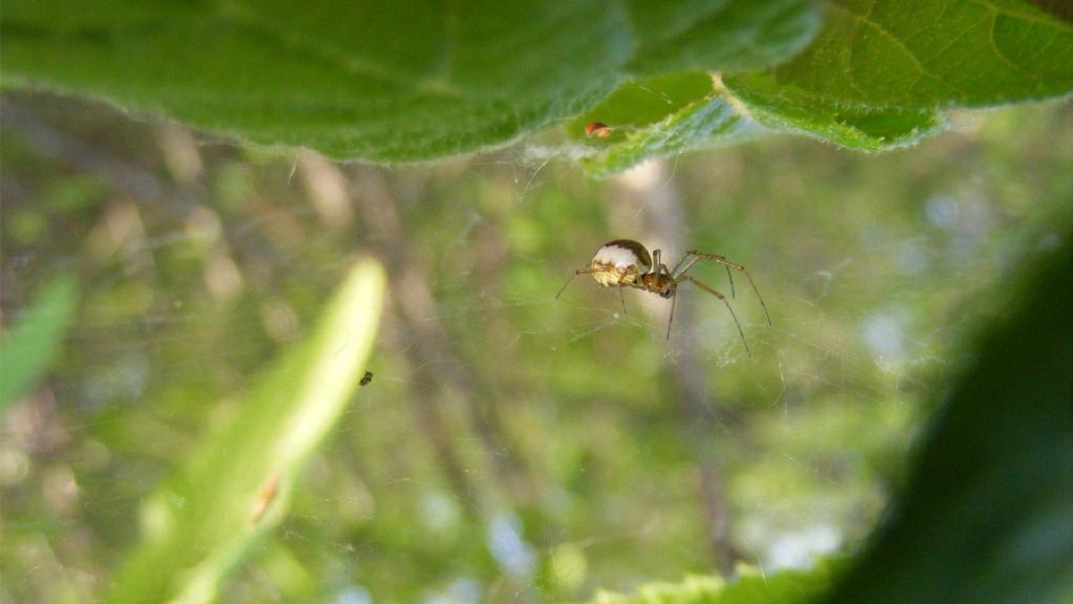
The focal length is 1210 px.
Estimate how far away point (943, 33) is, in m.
0.039
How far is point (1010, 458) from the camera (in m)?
0.027
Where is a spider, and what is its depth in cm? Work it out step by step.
Location: (658, 275)
Edge pixels: (574, 271), (763, 299)
Span in pixels = √((763 - 574)² + (299 - 271)²) = 191 px
Actual span ≈ 1.1 cm
Depth = focal length · actual span / span in pixels = 1210 · 1.1 / 191 = 7.0 cm
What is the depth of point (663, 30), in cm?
3.4
